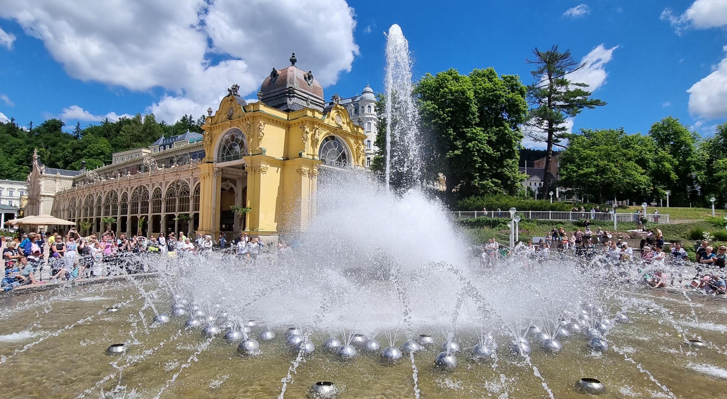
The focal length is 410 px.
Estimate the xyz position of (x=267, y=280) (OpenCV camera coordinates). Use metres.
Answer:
(-2.97, 2.50, 12.68)

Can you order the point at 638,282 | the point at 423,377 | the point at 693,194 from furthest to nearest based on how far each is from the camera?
1. the point at 693,194
2. the point at 638,282
3. the point at 423,377

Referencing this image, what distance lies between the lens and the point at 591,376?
599 cm

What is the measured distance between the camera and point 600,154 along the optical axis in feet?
173

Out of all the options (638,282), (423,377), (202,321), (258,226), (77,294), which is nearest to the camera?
(423,377)

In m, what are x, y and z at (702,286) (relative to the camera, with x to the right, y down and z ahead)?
(10.86, 2.78, 13.04)

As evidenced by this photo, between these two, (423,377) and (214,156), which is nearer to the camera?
(423,377)

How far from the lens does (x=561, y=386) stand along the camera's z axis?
5.61 metres

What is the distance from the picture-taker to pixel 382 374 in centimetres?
603

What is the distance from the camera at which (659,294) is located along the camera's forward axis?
13060mm

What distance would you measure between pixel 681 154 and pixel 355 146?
172ft

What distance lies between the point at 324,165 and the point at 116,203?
33.3 m

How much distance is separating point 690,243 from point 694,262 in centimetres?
870

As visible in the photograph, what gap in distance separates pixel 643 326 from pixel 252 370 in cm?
842

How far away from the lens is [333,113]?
120ft

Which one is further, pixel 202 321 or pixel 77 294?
pixel 77 294

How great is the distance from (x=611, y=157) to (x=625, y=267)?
42910 millimetres

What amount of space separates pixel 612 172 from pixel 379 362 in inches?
2161

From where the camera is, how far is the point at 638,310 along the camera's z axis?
10758mm

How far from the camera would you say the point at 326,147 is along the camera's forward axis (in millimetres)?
36473

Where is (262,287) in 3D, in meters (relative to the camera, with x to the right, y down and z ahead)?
(-2.85, 2.47, 11.47)

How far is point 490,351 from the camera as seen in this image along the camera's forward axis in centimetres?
681

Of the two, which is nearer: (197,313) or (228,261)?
(197,313)
